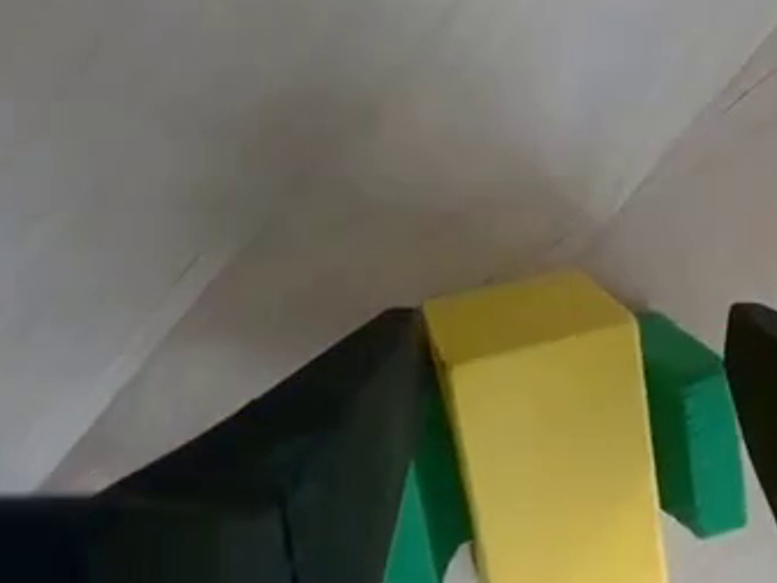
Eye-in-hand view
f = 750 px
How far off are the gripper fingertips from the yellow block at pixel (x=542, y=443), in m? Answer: 0.015m
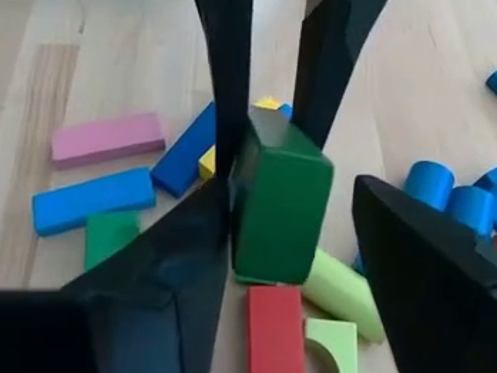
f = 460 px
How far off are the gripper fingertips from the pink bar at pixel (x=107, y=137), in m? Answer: 0.239m
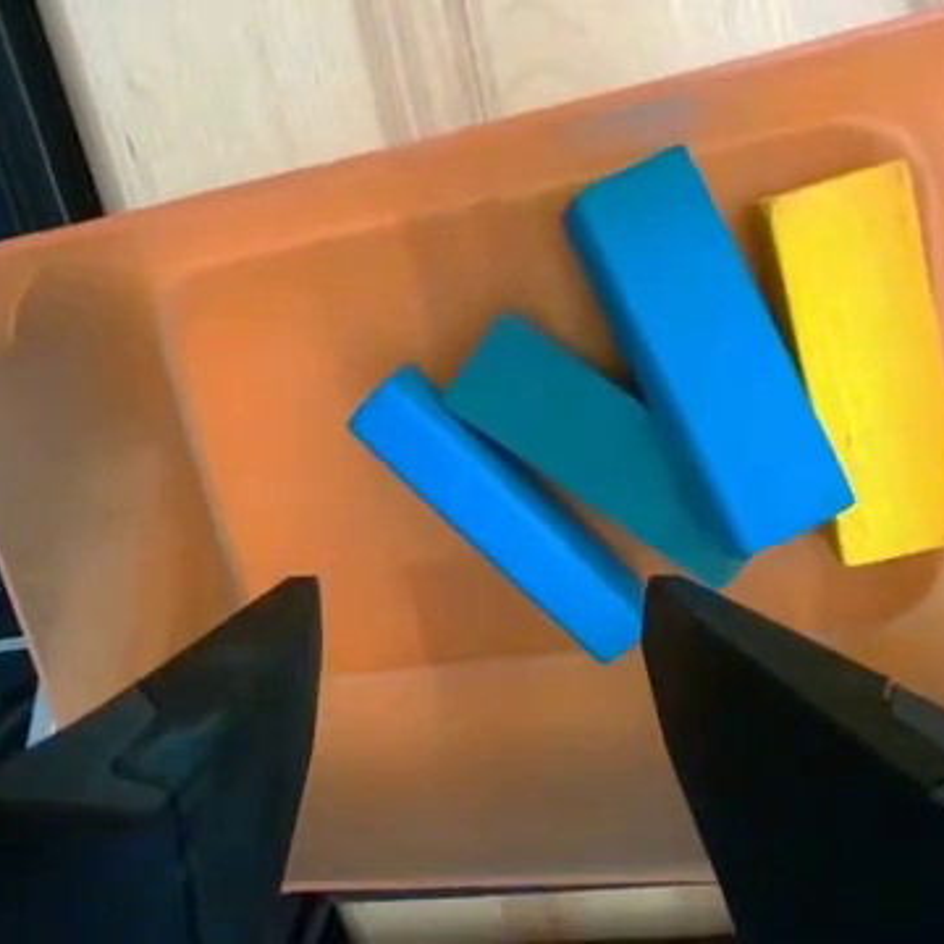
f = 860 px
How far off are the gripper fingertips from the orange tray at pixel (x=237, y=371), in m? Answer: 0.118m
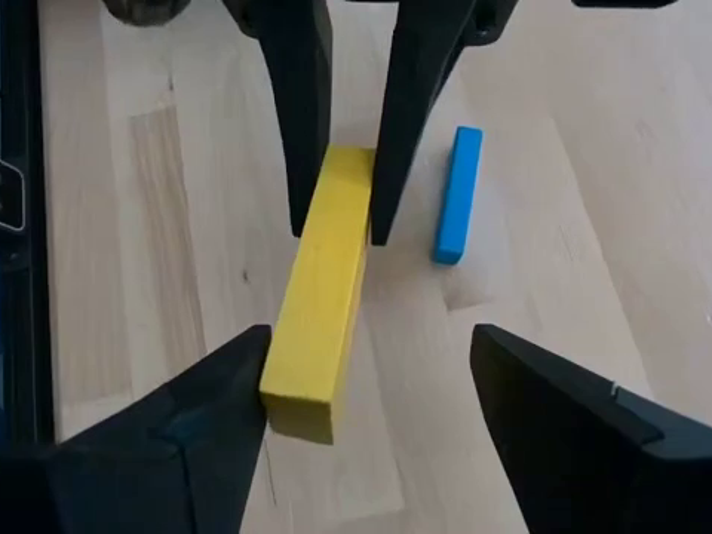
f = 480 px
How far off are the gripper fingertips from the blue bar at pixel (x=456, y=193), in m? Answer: 0.178m
